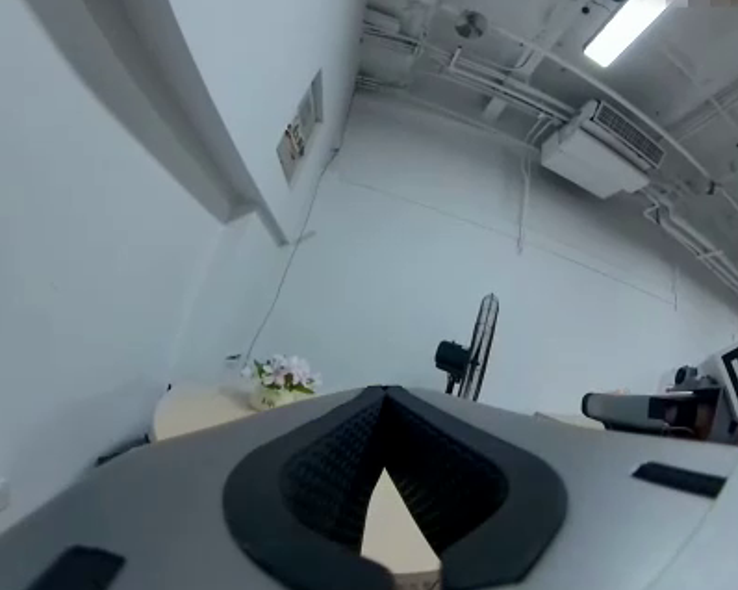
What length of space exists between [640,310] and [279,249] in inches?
154.66

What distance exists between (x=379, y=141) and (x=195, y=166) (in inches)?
71.63

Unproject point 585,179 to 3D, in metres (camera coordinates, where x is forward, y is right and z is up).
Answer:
(2.193, 2.179, 1.096)

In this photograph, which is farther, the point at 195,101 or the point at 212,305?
the point at 212,305

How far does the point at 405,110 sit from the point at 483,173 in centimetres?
97.6

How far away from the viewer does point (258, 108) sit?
2.623ft

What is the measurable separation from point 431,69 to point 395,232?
1.463 m

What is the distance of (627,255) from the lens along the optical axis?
2561 millimetres

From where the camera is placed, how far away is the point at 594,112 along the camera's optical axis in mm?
1525

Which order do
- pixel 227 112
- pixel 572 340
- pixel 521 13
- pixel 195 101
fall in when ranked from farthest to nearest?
pixel 572 340, pixel 521 13, pixel 227 112, pixel 195 101

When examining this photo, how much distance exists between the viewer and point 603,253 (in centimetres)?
249.4

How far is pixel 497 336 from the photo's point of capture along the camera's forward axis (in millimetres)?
2219

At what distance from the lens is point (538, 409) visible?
2.216 meters

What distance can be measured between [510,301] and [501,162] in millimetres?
1388

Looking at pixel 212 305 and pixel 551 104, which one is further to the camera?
pixel 551 104

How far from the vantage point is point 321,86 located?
4.314ft

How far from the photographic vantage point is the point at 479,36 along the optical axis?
121.9 cm

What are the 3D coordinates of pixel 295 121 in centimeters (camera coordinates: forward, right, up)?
(129.3, -40.7, 91.7)

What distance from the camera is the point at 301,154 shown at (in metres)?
1.583

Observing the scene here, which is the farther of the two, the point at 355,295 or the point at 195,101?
the point at 355,295

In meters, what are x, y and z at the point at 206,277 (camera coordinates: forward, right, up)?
(1.190, -0.743, 0.063)

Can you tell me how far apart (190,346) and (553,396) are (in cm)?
278.0

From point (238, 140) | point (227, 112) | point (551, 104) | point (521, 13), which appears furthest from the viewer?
point (551, 104)
